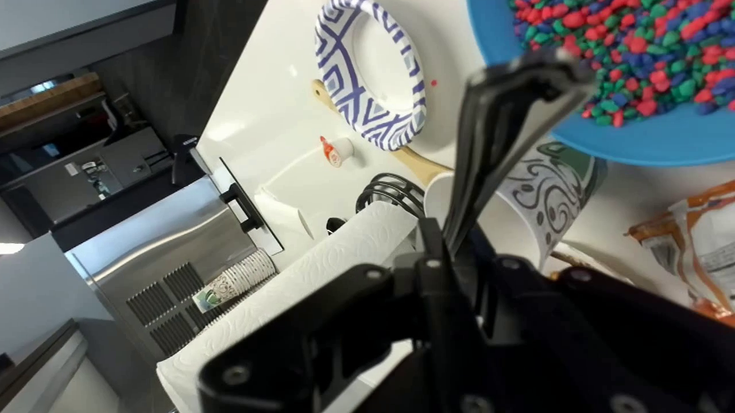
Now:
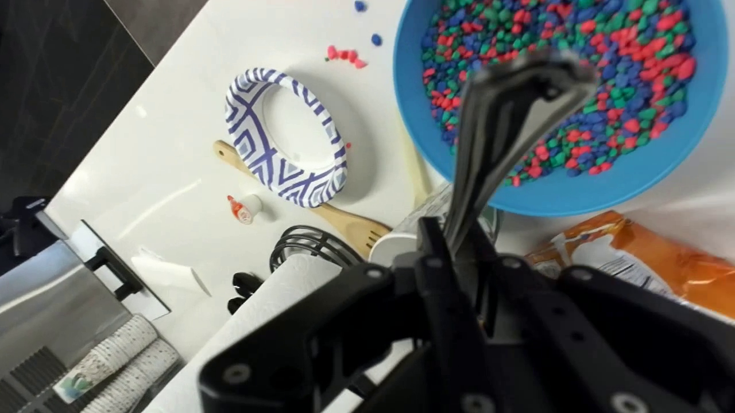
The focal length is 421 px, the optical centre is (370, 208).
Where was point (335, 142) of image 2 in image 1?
[413, 75]
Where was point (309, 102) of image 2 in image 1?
[388, 27]
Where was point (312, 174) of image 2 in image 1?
[397, 116]
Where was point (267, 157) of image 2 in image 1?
[355, 96]
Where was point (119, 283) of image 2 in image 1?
[245, 217]
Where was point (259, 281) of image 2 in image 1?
hidden
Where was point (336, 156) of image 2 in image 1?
[414, 91]
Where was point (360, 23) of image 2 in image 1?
out of view
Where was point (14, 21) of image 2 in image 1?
out of view
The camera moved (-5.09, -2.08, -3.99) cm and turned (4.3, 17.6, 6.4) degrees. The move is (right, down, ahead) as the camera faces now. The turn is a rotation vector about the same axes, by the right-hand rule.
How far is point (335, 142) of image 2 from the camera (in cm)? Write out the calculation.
In image 1: (413, 75)
Lens distortion: small
Without the rotation = (413, 75) rotated by (-4.3, -17.6, -6.4) degrees = (269, 110)
Shift in x = 269 - 335 = -66 px
Pixels from centre = 269 - 370 = -101 px
Depth = (focal length * move right - pixels from centre * move ahead) / shift = (421 * (-5.09) - (-101) * (-3.99)) / (-66) = (-2142.89 - 402.99) / (-66) = -2545.88 / (-66) = 38.6 cm
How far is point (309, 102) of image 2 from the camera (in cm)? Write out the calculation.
In image 1: (388, 27)
Lens distortion: small
Without the rotation = (388, 27) rotated by (-4.3, -17.6, -6.4) degrees = (238, 63)
Shift in x = 238 - 309 = -71 px
Pixels from centre = 238 - 370 = -132 px
Depth = (focal length * move right - pixels from centre * move ahead) / shift = (421 * (-5.09) - (-132) * (-3.99)) / (-71) = (-2142.89 - 526.68) / (-71) = -2669.57 / (-71) = 37.6 cm
